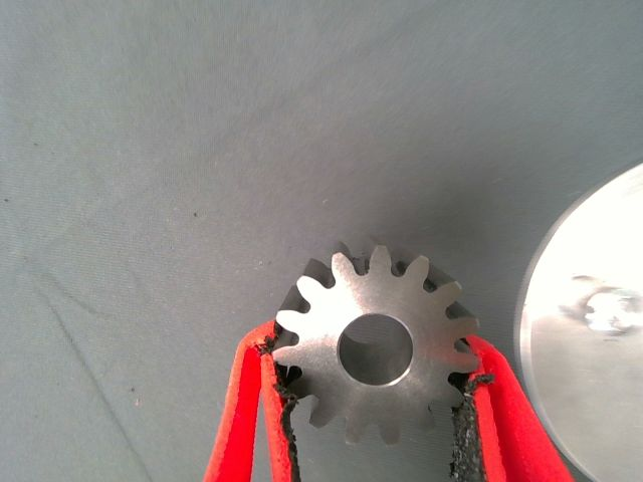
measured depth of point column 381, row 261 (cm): 7.5
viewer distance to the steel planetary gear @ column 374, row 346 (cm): 8.6
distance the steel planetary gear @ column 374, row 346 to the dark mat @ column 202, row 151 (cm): 10.7
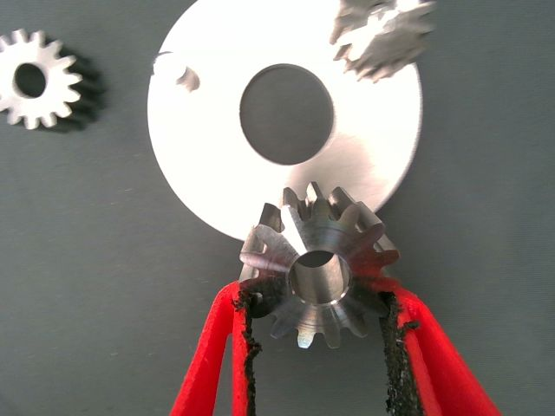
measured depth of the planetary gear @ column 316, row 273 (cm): 9.9
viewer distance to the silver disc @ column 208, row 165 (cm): 17.3
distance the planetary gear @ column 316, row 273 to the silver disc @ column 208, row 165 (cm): 9.7
